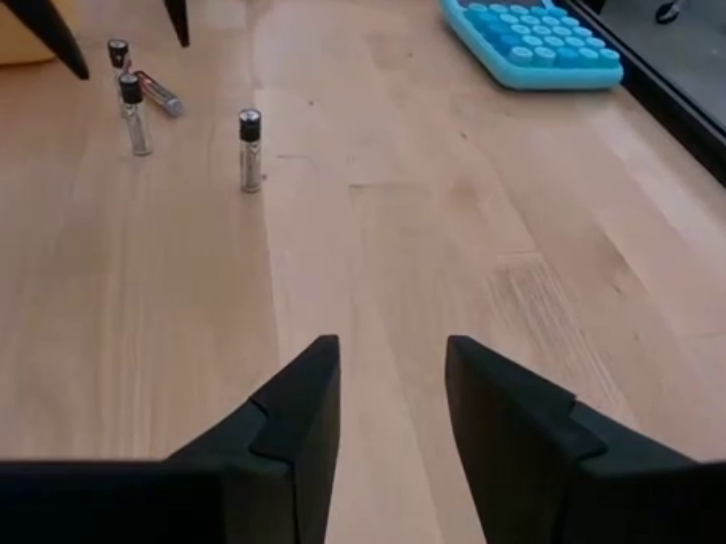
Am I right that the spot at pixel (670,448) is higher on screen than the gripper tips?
No

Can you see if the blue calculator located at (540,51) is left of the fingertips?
No

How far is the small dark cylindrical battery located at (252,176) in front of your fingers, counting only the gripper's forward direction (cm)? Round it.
About 17 cm

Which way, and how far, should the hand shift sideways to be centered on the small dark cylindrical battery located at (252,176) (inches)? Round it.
Left by 2 in

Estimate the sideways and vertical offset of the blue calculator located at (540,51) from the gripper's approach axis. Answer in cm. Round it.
Right by 13 cm, up by 7 cm

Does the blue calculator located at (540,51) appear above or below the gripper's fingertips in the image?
Above

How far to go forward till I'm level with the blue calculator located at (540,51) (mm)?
About 307 mm

